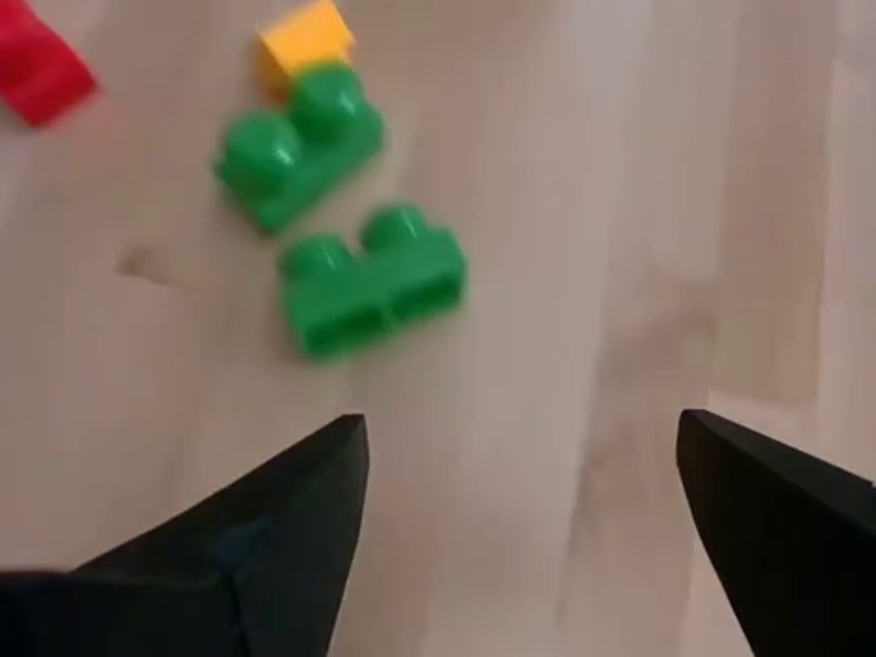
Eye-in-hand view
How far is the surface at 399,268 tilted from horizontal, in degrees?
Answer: 5°
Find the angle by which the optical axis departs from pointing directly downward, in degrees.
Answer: 18°
